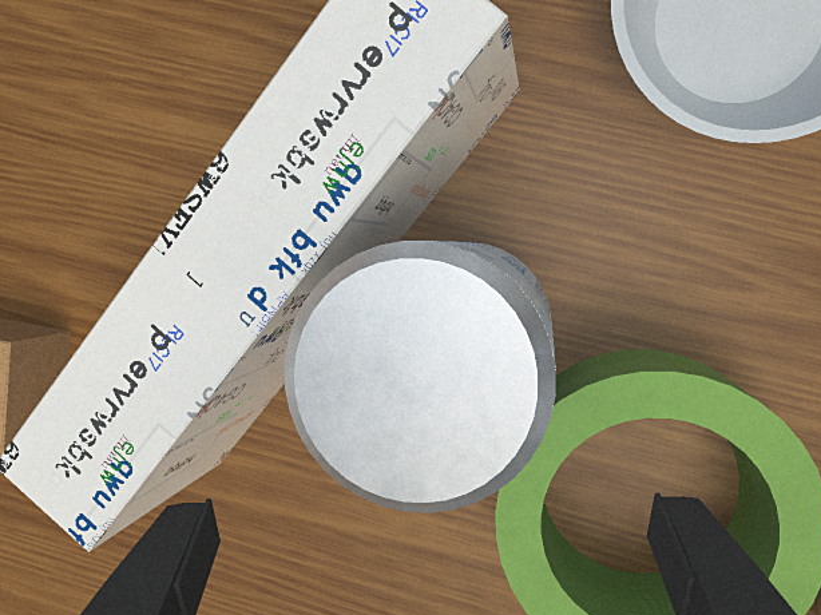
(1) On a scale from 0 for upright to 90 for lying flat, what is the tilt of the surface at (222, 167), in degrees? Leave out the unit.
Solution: 90
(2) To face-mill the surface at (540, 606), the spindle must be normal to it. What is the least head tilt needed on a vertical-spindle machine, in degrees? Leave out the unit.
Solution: 0
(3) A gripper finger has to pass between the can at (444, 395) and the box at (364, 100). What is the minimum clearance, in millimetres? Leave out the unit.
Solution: 10
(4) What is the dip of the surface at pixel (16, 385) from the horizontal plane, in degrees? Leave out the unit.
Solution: 90
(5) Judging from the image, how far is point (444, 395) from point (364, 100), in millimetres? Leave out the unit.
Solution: 84
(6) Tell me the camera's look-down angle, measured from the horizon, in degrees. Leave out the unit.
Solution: 78
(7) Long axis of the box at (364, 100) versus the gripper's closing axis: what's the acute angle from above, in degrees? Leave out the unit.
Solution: 49
